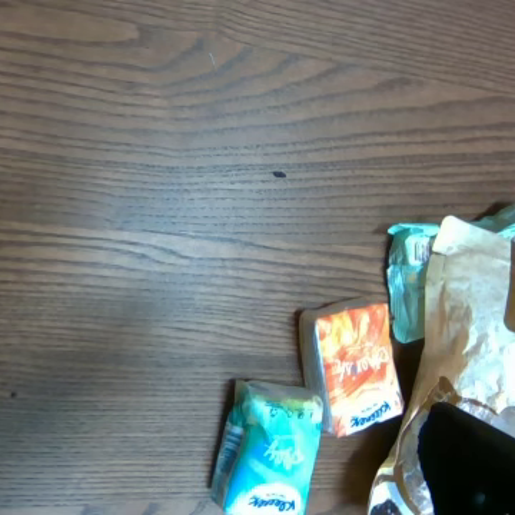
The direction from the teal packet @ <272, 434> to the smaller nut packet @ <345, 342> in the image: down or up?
Up.
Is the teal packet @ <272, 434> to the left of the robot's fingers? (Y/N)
N.
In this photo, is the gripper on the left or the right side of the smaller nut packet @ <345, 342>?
Left.
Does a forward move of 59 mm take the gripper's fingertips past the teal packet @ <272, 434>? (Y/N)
N.
